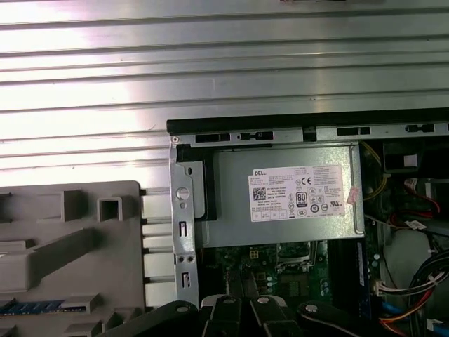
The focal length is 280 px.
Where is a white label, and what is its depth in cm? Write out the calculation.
Location: (299, 192)
Opposite edges: (249, 195), (343, 189)
Apparent size = √((343 − 249)² + (195 − 189)²) = 94 px
Real size ≈ 7.8 cm
Depth = focal length × real size ÷ apparent size = 280 × 7.8 ÷ 94 = 23.2 cm
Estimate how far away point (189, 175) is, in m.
0.21
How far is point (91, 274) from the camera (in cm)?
36.7
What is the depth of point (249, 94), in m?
0.39
